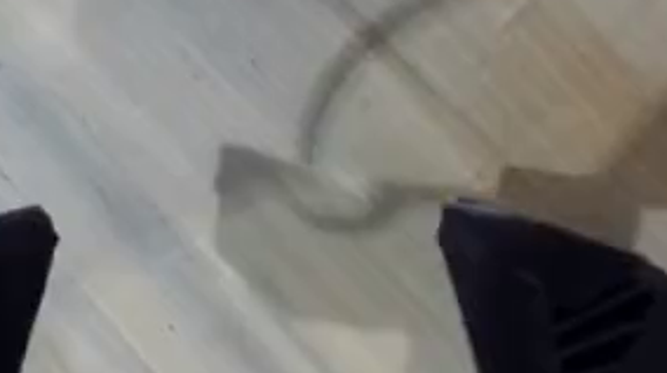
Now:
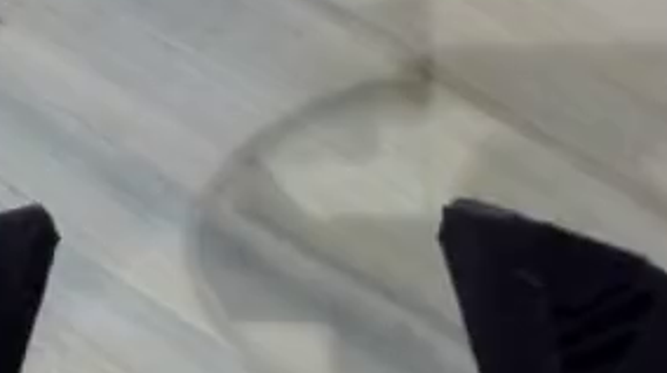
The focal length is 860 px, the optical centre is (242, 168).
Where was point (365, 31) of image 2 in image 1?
[456, 127]
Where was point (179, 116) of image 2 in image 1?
[195, 156]
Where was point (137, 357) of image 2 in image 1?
out of view
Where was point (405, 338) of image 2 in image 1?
out of view
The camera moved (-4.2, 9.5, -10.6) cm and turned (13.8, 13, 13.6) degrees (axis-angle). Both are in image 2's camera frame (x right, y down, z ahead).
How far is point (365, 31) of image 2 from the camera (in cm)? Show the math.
Same point in image 1: (456, 127)
Lens distortion: small
With the camera's turn undone = (456, 127) rotated by (-13.8, -13, -13.6) degrees = (268, 307)
Shift in y = 307 - 31 = 276 px
Pixels from centre = 307 - 168 = 139 px
Depth = (focal length · move down - pixels from centre · move ahead) / shift = (860 · 9.5 - 139 · (-10.6)) / 276 = (8170 - (-1473.4)) / 276 = 9643.4 / 276 = 34.9 cm
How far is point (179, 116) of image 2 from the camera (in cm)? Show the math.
Same point in image 1: (195, 156)
Lens distortion: small
With the camera's turn undone = (195, 156) rotated by (-13.8, -13, -13.6) degrees = (14, 406)
Shift in y = 406 - 116 = 290 px
Pixels from centre = 406 - 168 = 238 px
Depth = (focal length · move down - pixels from centre · move ahead) / shift = (860 · 9.5 - 238 · (-10.6)) / 290 = (8170 - (-2522.8)) / 290 = 10692.8 / 290 = 36.9 cm
